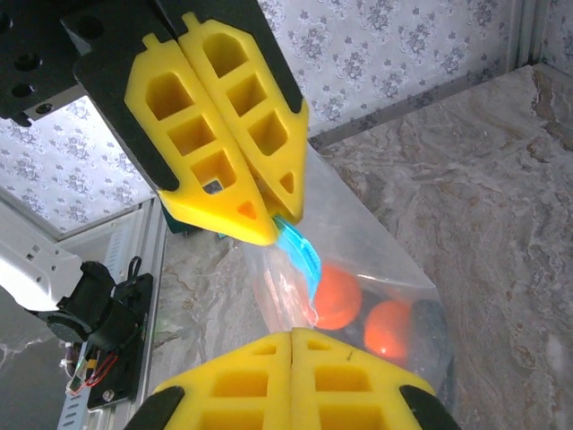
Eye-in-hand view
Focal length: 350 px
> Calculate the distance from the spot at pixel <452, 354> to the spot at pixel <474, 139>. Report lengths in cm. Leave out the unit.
33.4
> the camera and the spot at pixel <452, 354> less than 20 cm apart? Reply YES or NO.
NO
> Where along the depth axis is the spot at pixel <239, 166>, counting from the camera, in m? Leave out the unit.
0.101
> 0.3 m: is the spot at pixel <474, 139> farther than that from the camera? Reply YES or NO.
YES
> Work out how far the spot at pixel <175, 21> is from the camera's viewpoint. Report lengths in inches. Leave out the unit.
3.5
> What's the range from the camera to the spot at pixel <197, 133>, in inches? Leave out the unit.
3.9
